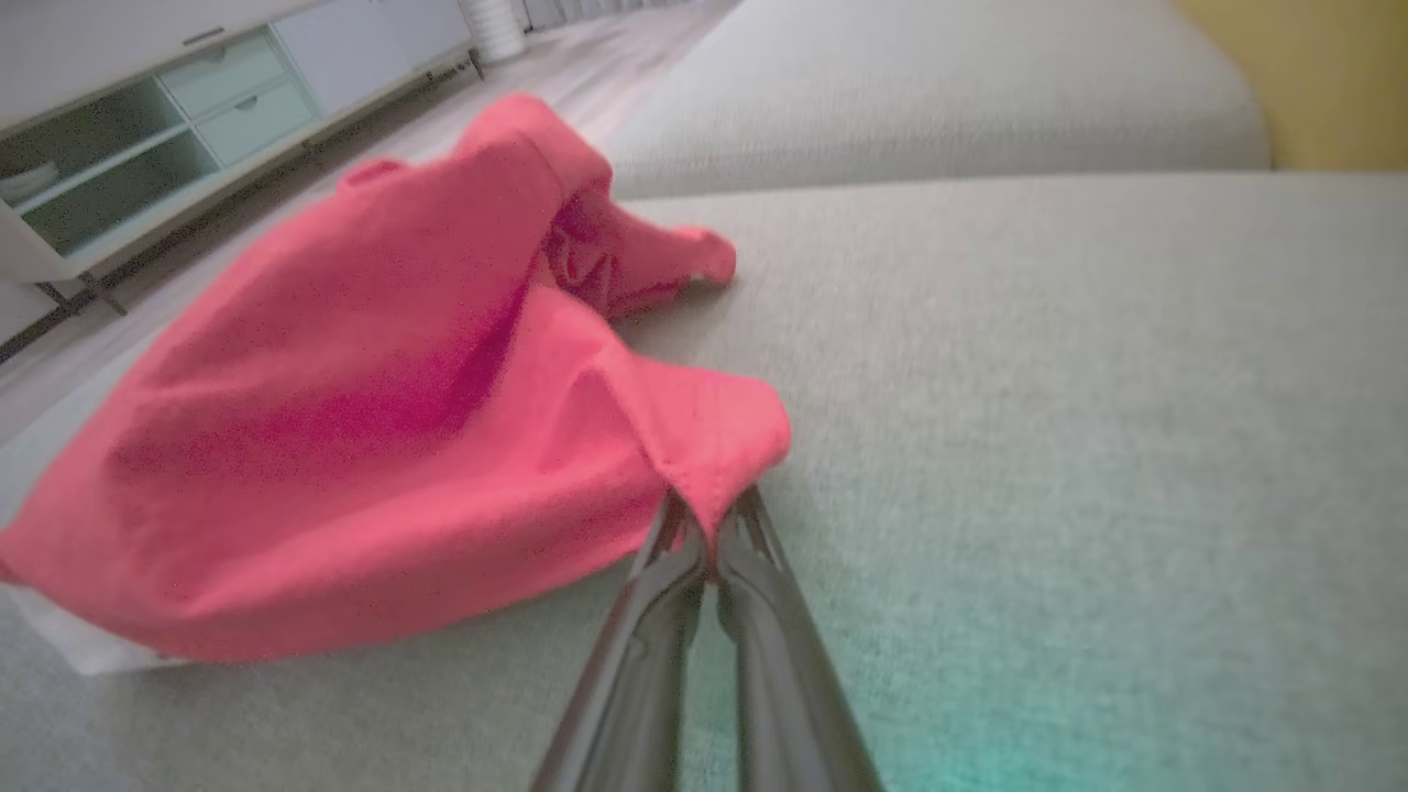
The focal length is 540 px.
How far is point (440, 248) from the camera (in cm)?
13.2
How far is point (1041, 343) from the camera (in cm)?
16.1
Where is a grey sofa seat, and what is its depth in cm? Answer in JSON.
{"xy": [833, 91], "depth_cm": 44.3}
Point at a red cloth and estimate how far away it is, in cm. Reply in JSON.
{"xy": [388, 443], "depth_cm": 13.2}
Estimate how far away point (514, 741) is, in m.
0.118
